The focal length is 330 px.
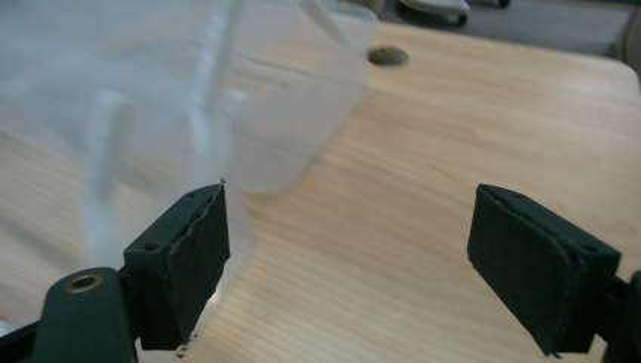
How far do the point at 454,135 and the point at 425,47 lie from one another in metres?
0.169

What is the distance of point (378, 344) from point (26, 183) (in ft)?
1.012

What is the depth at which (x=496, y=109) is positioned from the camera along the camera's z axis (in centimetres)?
31.9

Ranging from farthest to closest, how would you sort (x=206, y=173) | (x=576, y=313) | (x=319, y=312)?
1. (x=319, y=312)
2. (x=206, y=173)
3. (x=576, y=313)

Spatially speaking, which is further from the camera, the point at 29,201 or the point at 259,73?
the point at 259,73

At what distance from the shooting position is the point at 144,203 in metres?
0.257

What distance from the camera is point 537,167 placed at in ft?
0.876

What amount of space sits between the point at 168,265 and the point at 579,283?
0.080 meters

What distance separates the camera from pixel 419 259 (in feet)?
0.712

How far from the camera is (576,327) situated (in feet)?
0.214

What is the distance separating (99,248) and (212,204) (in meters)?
0.065

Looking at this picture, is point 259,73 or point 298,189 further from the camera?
point 259,73

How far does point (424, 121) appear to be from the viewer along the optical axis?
0.311 metres

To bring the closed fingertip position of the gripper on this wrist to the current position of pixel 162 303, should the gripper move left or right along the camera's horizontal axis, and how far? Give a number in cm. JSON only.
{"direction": "left", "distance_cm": 4.0}

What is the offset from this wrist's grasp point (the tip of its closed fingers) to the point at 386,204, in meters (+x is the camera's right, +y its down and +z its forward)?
(0.041, 0.011, 0.136)

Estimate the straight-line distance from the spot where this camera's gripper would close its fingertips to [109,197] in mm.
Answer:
89

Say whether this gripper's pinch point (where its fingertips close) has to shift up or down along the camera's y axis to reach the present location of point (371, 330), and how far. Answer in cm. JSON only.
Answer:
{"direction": "down", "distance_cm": 7.9}

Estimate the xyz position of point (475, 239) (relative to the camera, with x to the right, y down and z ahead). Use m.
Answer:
(0.044, 0.017, 0.093)

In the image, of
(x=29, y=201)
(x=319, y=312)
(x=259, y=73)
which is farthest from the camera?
(x=259, y=73)

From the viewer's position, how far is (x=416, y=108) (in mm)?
326

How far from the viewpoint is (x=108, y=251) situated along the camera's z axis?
11.9cm

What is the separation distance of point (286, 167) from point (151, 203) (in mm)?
110

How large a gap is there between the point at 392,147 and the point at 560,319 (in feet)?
0.760

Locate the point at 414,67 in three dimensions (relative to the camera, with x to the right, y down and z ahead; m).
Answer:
(0.110, -0.131, 0.379)

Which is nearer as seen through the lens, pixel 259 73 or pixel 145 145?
pixel 145 145

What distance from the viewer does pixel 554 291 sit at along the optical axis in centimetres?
6.7

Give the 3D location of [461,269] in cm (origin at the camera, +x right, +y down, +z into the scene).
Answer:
(9.1, 5.7, 21.1)
